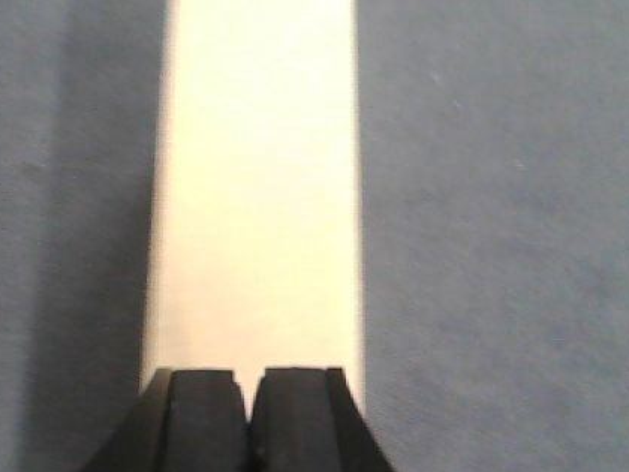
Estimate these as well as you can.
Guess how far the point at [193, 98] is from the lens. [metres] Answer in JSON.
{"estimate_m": 0.213}
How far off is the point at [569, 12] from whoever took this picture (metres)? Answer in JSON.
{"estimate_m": 0.439}
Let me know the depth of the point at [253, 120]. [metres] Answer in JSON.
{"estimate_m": 0.214}
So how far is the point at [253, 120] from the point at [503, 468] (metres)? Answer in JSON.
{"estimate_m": 0.226}
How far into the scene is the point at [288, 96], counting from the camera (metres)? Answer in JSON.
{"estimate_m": 0.219}
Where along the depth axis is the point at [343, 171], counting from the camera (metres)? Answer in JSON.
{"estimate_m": 0.216}
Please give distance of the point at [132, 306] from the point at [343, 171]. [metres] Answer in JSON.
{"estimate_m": 0.158}
